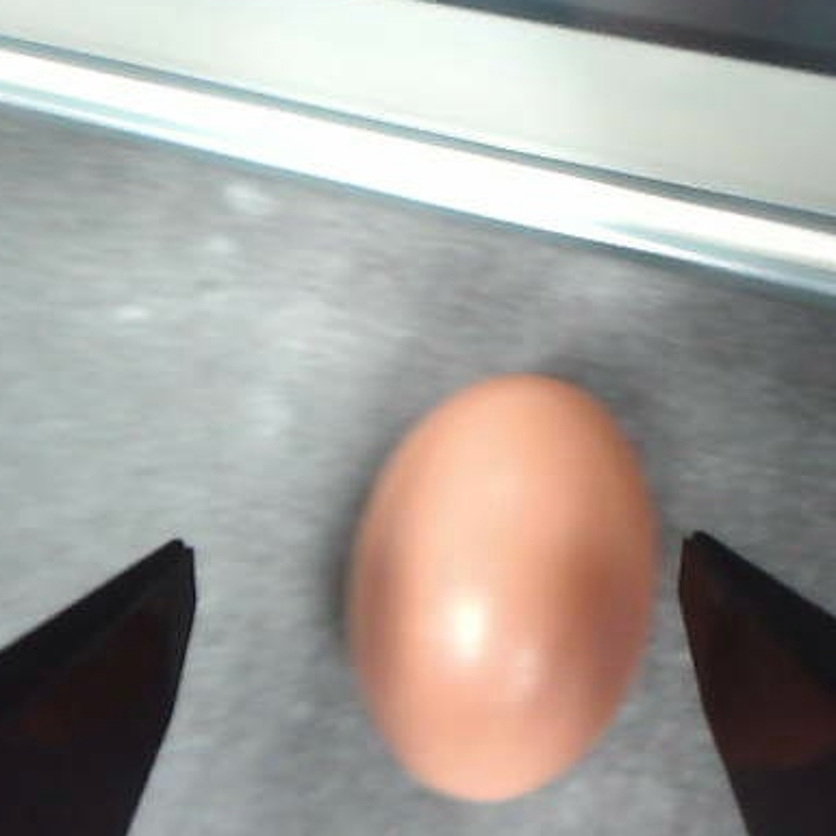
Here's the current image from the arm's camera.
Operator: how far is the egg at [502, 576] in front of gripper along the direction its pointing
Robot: 6 millimetres
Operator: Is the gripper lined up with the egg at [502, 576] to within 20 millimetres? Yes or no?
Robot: yes
